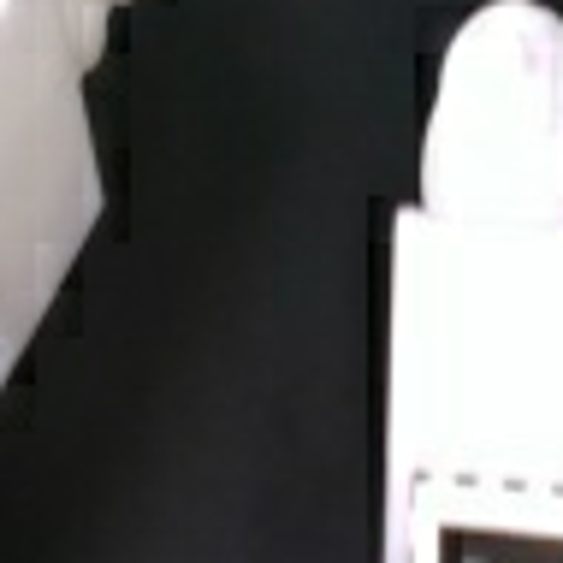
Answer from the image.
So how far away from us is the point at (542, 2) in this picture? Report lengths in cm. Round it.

That's 16 cm.

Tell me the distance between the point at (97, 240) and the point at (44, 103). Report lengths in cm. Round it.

2 cm or so.

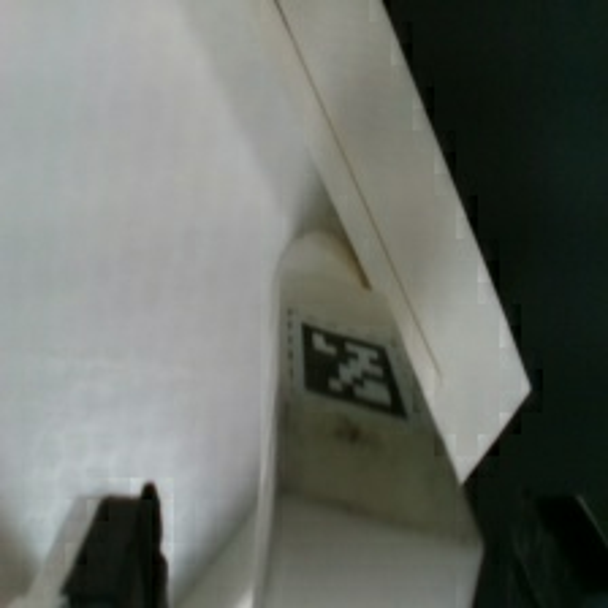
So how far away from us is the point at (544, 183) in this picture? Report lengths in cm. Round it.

That's 15 cm.

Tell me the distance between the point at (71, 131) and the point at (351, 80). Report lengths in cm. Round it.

9 cm or so.

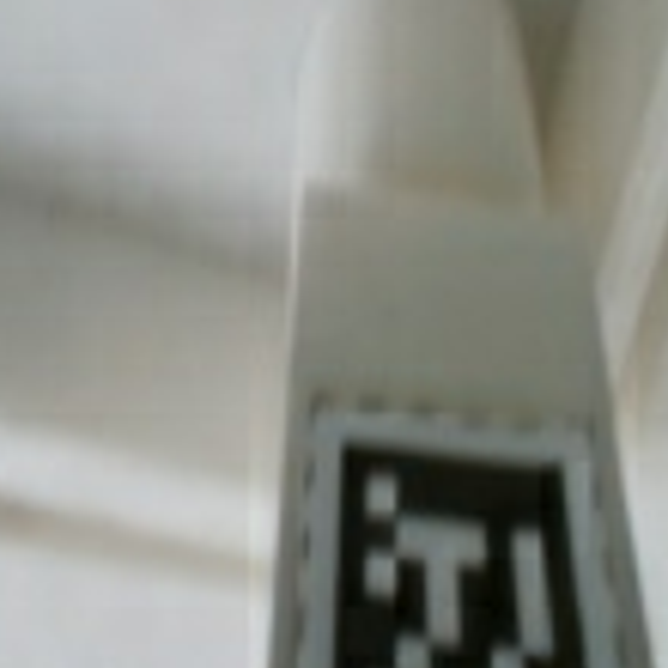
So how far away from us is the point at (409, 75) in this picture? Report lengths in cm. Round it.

That's 12 cm.

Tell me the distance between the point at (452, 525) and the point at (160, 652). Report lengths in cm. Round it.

7 cm or so.

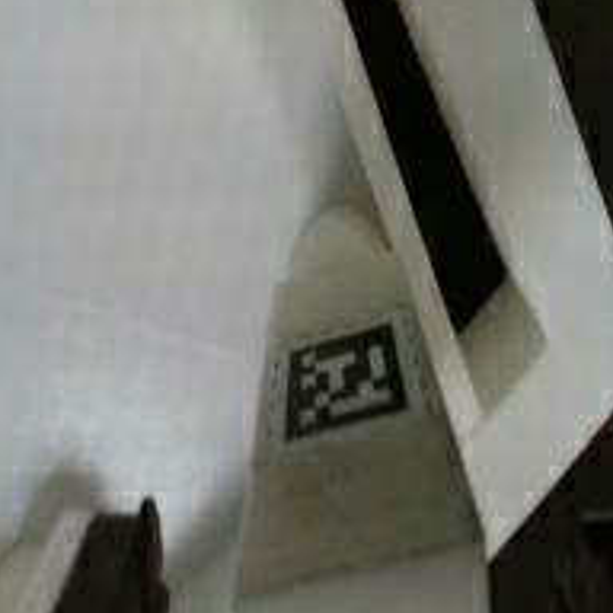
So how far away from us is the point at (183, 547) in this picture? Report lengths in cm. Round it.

That's 16 cm.

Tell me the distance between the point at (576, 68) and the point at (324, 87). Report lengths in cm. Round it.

7 cm or so.

